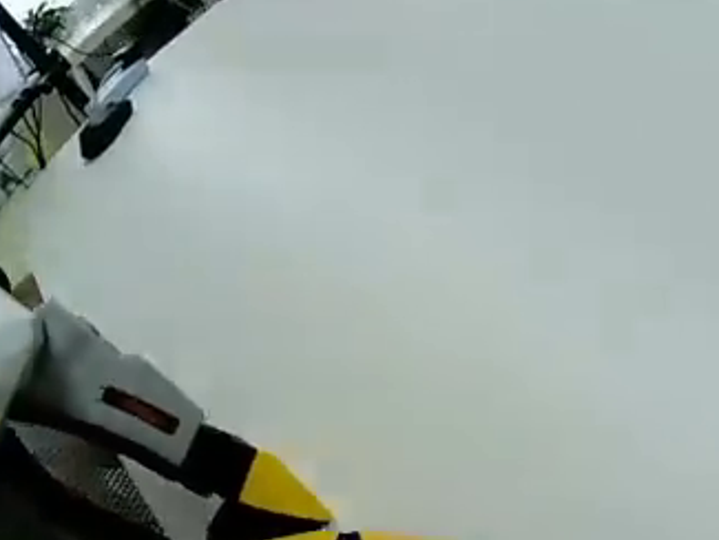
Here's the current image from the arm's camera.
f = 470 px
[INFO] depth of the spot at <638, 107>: 0.230 m
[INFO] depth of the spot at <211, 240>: 0.307 m
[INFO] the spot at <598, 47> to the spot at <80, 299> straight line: 0.447 m
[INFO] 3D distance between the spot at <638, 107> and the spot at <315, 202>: 0.207 m
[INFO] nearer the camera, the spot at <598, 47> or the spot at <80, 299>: the spot at <598, 47>
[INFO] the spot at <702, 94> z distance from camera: 0.217 m
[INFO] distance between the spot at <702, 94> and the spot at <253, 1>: 0.647 m
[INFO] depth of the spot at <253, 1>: 0.641 m
